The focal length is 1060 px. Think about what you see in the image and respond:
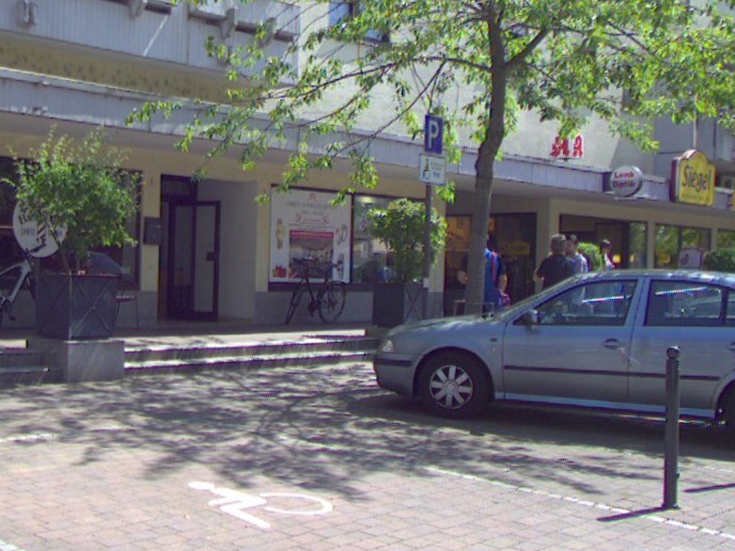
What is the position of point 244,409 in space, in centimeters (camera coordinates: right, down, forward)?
(-114, 120, 988)

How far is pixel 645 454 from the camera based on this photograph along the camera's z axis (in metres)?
9.07

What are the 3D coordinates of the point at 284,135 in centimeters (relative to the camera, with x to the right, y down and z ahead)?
(-121, -198, 1571)

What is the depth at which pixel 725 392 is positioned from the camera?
32.0 ft

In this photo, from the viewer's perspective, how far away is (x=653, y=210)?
100 feet

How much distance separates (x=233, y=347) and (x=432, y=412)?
3.93m

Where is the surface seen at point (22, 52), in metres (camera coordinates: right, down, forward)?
(-4.80, -3.04, 14.34)

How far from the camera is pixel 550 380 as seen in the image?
1012 centimetres

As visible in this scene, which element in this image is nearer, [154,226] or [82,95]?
[82,95]

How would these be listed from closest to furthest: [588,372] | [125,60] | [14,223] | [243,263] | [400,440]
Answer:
[400,440] → [588,372] → [14,223] → [125,60] → [243,263]

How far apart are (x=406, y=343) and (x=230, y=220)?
887 centimetres

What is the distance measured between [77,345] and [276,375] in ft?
8.52

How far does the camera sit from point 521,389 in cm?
1018

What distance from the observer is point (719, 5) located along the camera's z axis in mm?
11367

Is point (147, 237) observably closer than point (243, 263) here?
Yes

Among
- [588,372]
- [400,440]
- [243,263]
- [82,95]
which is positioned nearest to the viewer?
[400,440]

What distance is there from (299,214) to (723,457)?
36.1 feet

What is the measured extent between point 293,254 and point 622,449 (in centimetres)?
1066

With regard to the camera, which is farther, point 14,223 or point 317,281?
point 317,281

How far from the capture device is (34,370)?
35.0 feet

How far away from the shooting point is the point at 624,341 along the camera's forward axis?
9940 millimetres

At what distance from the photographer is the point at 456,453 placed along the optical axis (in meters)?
8.47

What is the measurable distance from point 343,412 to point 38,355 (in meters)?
3.42
